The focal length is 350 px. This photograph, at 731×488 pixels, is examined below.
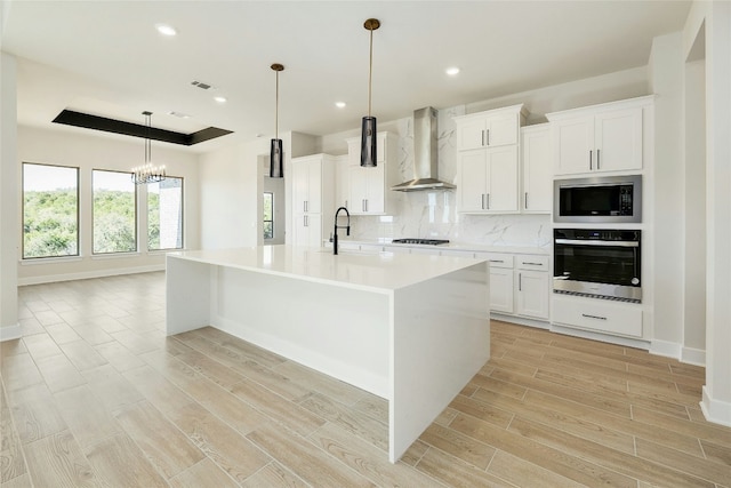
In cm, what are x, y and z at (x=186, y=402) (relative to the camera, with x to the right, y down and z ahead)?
(-114, 101, 222)

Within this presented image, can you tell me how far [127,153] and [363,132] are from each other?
685cm

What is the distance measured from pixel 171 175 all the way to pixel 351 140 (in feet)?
16.0

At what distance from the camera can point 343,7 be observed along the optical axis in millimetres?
2594

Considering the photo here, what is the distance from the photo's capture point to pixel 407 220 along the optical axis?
212 inches

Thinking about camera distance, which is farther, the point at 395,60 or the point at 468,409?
the point at 395,60

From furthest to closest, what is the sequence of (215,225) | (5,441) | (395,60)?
(215,225), (395,60), (5,441)

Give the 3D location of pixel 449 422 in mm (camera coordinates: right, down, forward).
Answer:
(490, 1040, 2033)

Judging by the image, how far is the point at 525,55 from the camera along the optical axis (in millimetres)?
3318

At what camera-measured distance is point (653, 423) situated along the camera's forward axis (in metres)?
2.02

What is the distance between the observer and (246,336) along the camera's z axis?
3352mm

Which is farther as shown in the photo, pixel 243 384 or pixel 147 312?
pixel 147 312

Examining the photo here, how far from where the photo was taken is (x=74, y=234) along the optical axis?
676cm

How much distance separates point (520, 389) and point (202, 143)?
23.8 ft

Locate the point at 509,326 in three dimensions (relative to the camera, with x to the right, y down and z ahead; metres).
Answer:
(1.62, 0.92, 3.92)

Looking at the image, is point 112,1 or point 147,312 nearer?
point 112,1

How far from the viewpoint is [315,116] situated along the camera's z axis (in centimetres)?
527

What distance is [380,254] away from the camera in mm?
3031

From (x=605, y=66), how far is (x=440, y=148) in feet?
6.60

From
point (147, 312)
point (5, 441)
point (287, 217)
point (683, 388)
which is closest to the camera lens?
point (5, 441)

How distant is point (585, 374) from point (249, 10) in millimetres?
3777

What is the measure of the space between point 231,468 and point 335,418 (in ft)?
2.02

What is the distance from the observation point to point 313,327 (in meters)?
2.76
